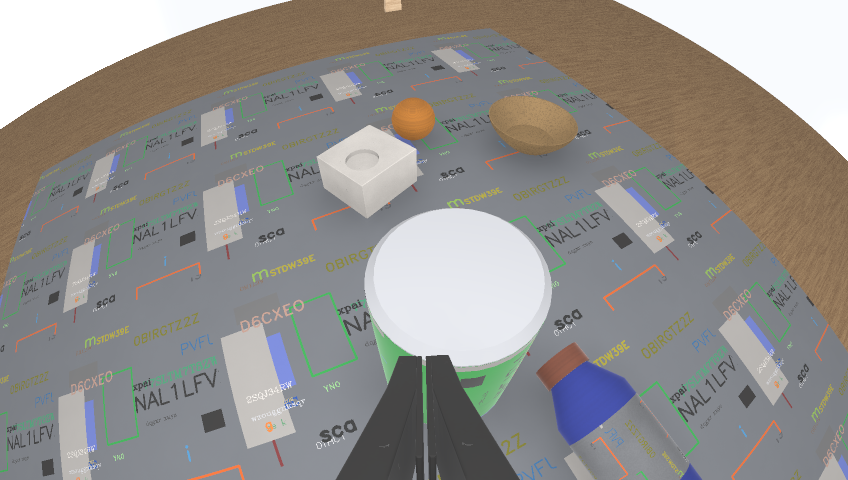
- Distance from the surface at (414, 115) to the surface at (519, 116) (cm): 12
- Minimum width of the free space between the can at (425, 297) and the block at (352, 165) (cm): 10
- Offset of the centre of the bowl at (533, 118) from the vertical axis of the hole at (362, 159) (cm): 18
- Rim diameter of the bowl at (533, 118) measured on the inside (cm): 9
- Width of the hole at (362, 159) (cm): 3
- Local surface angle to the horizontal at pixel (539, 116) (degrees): 49
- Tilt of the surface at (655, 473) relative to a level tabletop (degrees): 16
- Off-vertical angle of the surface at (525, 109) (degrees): 37
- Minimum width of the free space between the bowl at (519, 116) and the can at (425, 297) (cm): 17
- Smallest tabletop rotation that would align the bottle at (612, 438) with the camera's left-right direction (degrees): 60
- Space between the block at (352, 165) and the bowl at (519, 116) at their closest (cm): 9
